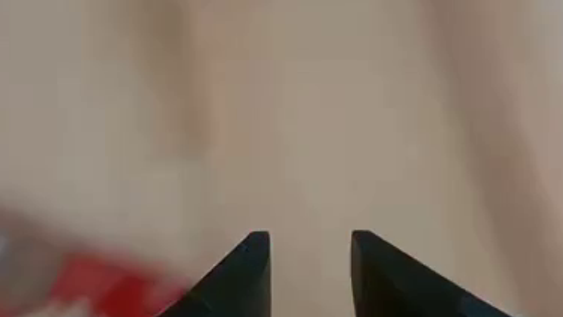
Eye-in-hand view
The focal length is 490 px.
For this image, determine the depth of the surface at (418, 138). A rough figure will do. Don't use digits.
two hundred seventeen millimetres

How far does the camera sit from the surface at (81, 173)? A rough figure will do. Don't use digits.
one hundred ninety-five millimetres

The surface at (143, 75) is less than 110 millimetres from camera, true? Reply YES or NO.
NO

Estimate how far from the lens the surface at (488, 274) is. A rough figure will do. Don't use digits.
two hundred seven millimetres

